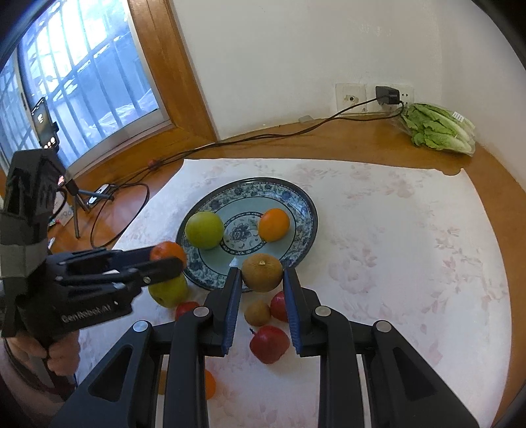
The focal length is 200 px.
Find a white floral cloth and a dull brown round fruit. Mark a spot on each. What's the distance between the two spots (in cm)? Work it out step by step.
White floral cloth: pixel (406, 250), depth ≈ 18.0 cm
Dull brown round fruit: pixel (262, 271), depth ≈ 11.4 cm
Offset across the image ≈ 15.7 cm
Depth offset = 18.0 − 11.4 = 6.6 cm
Distance = √(offset across the image² + depth offset²) = √(15.7² + 6.6²) = 17.0 cm
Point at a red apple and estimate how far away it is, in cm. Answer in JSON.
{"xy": [269, 343], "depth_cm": 13.5}
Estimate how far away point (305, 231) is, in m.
0.218
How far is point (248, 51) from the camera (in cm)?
34.3
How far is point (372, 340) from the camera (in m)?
0.062
